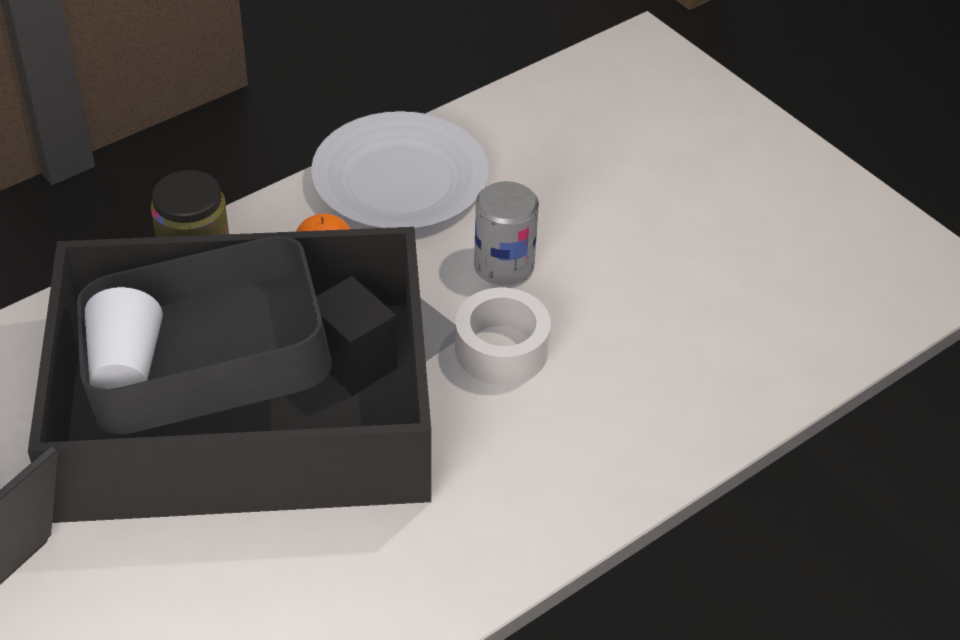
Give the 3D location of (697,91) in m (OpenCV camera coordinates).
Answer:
(0.299, -0.315, 2.161)

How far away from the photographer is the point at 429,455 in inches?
63.43

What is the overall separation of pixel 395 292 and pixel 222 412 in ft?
0.829

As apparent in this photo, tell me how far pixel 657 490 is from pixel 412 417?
28.2 centimetres

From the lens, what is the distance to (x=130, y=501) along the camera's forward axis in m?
1.624

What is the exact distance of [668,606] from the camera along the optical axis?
2.560m

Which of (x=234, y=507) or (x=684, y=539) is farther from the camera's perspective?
(x=684, y=539)

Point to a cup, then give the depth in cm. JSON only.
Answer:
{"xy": [121, 336], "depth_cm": 161.3}

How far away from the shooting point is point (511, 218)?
5.956ft

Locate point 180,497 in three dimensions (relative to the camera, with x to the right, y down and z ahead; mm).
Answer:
(-310, 184, 1626)

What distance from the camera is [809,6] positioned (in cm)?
371.5

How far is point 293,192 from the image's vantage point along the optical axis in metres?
2.000

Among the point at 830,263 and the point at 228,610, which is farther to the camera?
the point at 830,263

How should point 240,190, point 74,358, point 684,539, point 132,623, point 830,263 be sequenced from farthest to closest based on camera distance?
point 240,190
point 684,539
point 830,263
point 74,358
point 132,623

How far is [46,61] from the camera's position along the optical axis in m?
3.020

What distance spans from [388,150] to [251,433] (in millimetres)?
596

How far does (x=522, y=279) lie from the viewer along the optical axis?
189.0 cm

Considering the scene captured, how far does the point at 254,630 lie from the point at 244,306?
374 millimetres

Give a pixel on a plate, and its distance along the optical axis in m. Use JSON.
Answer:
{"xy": [399, 169], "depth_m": 2.029}
